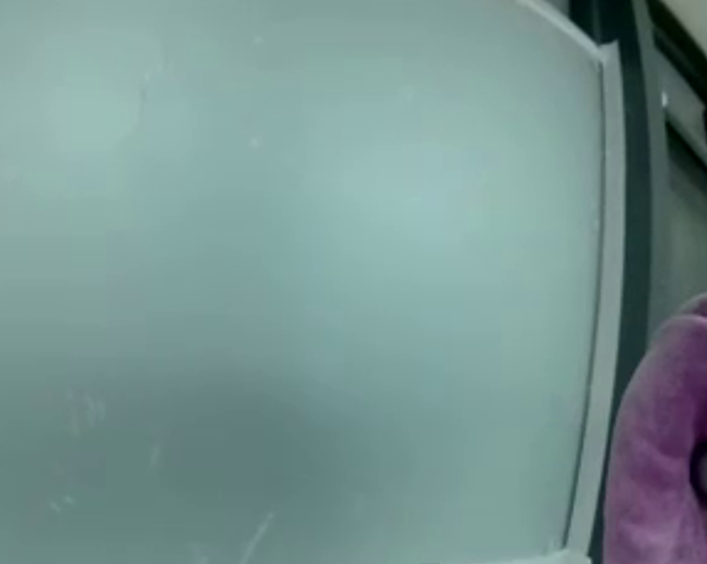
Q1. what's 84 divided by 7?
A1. it's 12

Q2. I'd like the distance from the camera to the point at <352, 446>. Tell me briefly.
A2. Roughly 44.8 centimetres from the viewpoint.

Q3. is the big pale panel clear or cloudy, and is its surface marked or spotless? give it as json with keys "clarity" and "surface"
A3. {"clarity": "cloudy", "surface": "marked"}

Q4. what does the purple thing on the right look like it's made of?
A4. it looks like a soft, plush or velvety fabric.

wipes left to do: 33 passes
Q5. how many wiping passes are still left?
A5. there are 33 passes left to do.

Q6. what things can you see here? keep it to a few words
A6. a frosted panel with a pale rim, dark edging, something purple and plush

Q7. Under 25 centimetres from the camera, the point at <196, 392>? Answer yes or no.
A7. No

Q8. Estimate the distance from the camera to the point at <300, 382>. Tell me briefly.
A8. 44.8 centimetres or so.

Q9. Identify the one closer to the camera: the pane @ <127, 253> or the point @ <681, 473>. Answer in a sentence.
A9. Pretty sure it's the point @ <681, 473>.

